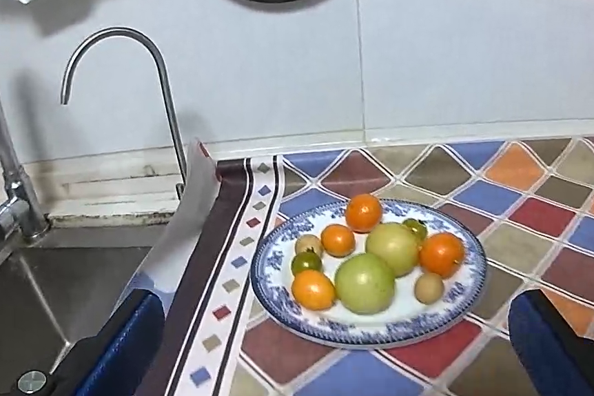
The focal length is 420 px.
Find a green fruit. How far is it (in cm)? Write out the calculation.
Pixel: (366, 281)
Endpoints: (364, 252), (364, 314)
Apparent size = 314 - 252 = 62 px
Actual size ~ 5.0 cm
Distance from the camera = focal length * actual size / apparent size = 420 * 5.0 / 62 = 33.9 cm
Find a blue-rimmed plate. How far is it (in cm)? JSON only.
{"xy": [408, 322], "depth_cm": 31.5}
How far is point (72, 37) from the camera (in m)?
0.482
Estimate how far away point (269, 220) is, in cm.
48.6
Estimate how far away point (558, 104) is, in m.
0.552
